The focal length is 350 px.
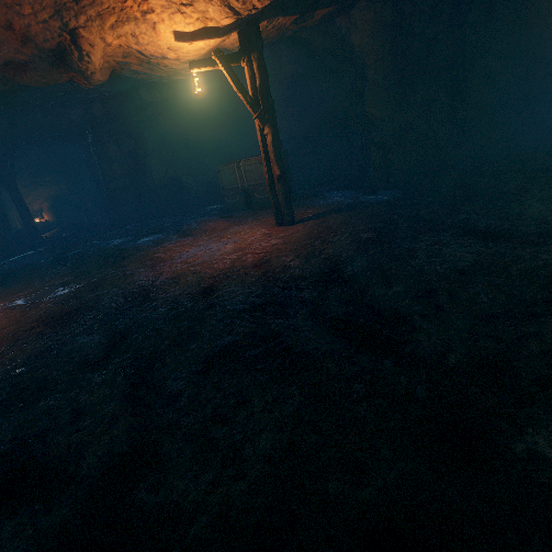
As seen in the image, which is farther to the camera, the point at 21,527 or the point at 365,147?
the point at 365,147

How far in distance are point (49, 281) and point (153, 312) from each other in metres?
5.26

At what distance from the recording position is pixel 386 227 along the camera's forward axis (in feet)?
24.9

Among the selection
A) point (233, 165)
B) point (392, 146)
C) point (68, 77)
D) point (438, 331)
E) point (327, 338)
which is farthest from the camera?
point (233, 165)

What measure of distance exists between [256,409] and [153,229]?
37.3 ft

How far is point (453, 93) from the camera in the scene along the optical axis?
11.4 metres

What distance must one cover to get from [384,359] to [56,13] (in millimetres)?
8226

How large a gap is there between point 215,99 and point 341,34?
233 inches

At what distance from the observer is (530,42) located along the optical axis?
11766mm

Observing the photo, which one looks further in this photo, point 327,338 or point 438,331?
point 327,338

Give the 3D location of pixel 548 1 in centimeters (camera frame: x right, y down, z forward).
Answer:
(787, -793, 1100)

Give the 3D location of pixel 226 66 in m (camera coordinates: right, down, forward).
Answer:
(-1.15, -4.73, 8.17)

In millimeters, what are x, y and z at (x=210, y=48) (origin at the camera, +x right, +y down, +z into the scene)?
(-1671, -5639, 8979)

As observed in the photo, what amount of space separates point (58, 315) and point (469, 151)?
41.0ft

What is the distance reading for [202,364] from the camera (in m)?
4.20

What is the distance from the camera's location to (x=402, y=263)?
18.4 feet

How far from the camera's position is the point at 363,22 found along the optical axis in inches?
390

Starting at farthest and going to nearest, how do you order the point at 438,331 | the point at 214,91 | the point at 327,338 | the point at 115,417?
the point at 214,91 > the point at 327,338 > the point at 438,331 > the point at 115,417

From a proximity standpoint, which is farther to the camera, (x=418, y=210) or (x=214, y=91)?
(x=214, y=91)

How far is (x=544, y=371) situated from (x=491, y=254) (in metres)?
2.63

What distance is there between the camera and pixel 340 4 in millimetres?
8983

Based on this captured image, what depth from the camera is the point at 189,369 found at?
415 centimetres

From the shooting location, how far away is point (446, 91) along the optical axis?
1112cm
